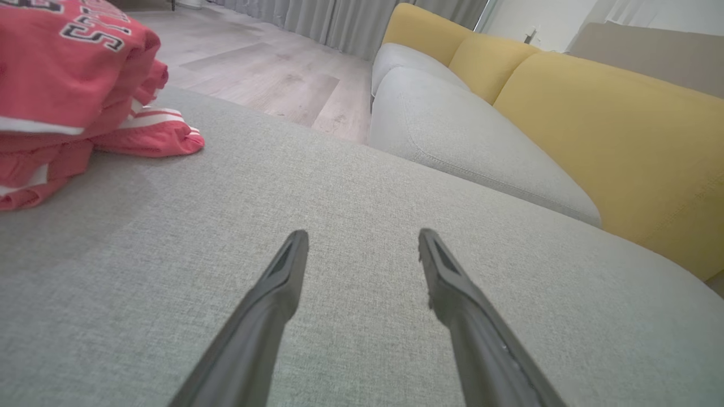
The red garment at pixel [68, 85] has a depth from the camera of 13.0 cm.
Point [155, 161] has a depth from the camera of 22.3 cm.
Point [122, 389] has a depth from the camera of 11.4 cm.
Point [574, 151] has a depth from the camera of 87.0 cm.
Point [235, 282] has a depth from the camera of 16.4 cm.
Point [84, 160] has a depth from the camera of 19.0 cm.
